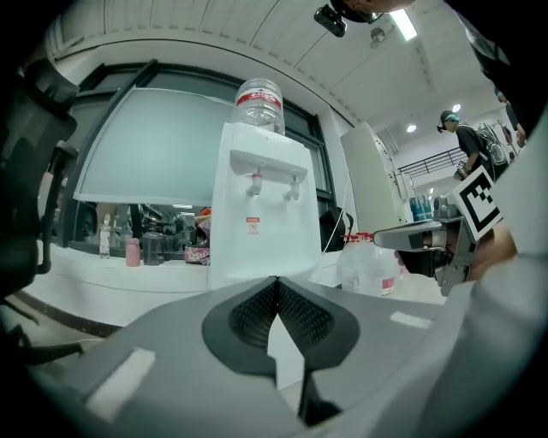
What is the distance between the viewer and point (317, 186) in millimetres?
1538

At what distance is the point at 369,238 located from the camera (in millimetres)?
736

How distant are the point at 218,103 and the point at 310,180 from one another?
1.44 metres

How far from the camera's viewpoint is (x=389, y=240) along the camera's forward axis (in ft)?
0.51

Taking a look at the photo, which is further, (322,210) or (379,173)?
(322,210)

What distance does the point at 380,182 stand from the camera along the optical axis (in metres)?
1.07

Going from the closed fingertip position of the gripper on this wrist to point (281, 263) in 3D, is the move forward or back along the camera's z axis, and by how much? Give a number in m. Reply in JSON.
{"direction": "forward", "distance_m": 0.211}

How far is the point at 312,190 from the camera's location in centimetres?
38.9

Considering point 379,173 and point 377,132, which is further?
point 377,132

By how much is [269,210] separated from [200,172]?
850 mm

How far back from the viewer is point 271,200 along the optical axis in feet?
1.13

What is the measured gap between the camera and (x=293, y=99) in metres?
1.55

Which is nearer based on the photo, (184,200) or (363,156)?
(184,200)

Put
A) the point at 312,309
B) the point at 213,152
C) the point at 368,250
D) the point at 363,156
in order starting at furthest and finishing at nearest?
1. the point at 363,156
2. the point at 213,152
3. the point at 368,250
4. the point at 312,309

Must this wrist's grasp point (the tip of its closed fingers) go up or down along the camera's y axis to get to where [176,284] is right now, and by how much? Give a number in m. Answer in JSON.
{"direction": "down", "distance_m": 0.246}

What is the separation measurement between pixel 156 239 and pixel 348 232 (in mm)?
1447

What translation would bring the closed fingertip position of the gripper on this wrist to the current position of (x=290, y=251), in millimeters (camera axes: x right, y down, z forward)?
(32, 43, 230)

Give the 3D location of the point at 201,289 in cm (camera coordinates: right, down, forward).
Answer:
(-33.6, 33.2, 49.2)

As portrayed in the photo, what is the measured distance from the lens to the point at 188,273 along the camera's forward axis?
19.18 inches

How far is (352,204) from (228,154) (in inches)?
56.19

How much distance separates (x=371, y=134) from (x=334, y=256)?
1.39 meters

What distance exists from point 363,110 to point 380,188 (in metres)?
2.04

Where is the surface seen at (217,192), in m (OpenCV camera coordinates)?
(-0.121, -0.049, 0.255)

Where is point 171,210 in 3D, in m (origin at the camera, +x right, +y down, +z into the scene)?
(-0.773, -0.041, 0.808)

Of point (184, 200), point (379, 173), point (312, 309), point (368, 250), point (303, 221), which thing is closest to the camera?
point (312, 309)

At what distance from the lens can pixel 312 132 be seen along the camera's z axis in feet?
6.01

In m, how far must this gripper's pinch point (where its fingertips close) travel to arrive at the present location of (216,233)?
0.18
